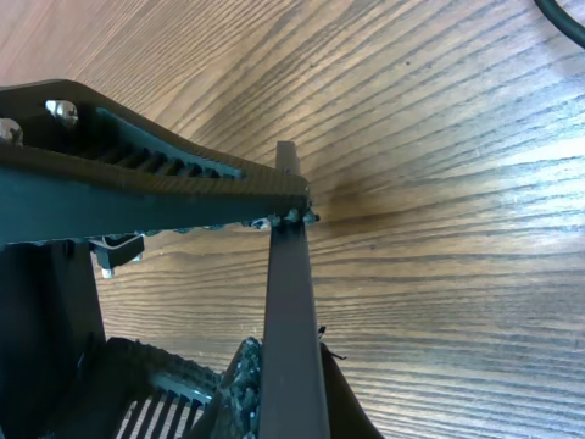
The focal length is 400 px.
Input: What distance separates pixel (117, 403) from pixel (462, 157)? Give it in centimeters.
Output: 16.6 centimeters.
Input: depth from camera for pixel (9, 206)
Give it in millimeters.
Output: 69 millimeters.
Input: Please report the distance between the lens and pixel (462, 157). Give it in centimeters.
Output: 17.3 centimeters.
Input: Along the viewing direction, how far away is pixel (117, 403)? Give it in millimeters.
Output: 135 millimeters.
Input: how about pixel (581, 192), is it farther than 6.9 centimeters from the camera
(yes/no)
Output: Yes.
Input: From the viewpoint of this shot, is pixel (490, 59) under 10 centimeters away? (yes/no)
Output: No.
